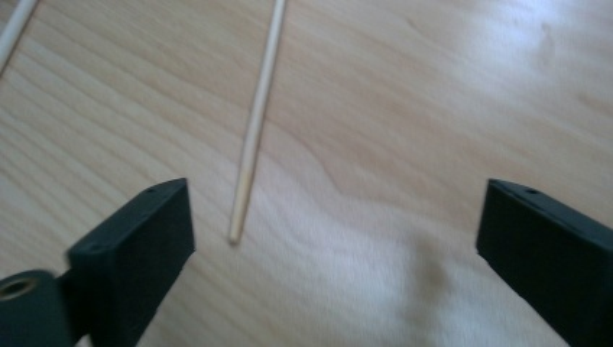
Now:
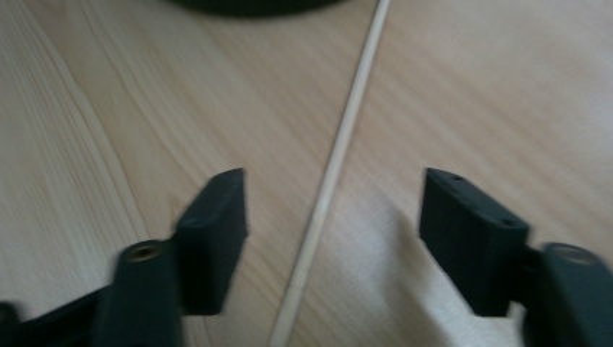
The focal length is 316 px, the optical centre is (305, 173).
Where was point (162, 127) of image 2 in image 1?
out of view
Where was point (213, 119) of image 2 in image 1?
out of view
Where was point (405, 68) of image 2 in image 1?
[57, 35]
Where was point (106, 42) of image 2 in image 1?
out of view
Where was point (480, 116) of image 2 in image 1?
[120, 58]
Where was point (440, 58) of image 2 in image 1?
[92, 20]
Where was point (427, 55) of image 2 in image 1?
[80, 20]
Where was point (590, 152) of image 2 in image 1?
[208, 64]
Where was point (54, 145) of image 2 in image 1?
out of view
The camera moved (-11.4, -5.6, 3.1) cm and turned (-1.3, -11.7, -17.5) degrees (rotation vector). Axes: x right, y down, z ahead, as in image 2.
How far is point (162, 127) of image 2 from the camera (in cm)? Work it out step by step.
Match in image 1: out of view, so can't triangulate
Estimated depth ≈ 14.1 cm
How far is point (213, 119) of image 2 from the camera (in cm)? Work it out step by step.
Match in image 1: out of view, so can't triangulate
Estimated depth ≈ 14.2 cm
